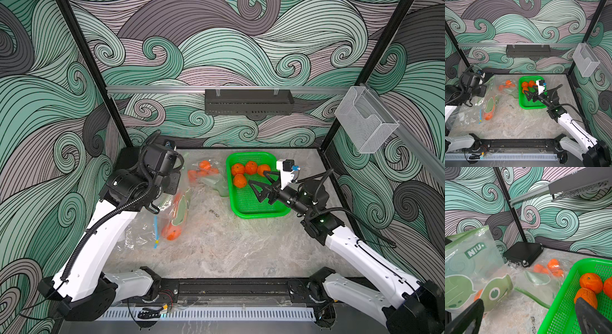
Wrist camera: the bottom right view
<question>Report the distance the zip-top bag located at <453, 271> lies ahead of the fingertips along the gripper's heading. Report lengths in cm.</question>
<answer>14cm.</answer>
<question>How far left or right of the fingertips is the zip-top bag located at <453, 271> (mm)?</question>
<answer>Left: 205mm.</answer>
